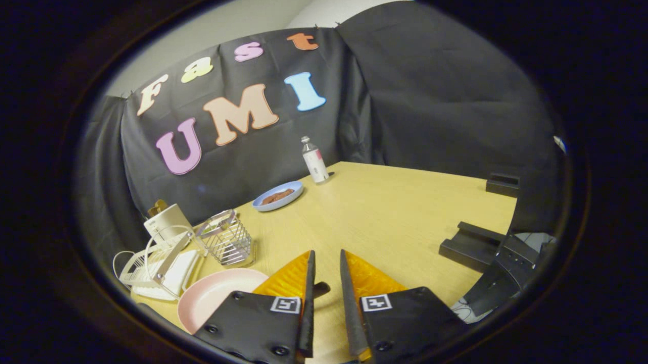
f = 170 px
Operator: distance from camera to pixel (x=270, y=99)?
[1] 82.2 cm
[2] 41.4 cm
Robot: [1]
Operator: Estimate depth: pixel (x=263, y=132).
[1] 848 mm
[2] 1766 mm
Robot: [1]
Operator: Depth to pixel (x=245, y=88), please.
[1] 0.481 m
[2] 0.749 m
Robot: [2]
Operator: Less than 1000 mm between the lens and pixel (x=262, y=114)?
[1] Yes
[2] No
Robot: [1]
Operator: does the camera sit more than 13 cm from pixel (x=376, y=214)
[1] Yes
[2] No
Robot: [1]
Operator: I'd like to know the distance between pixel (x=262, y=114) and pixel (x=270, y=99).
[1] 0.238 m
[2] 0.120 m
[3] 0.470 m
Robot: [2]
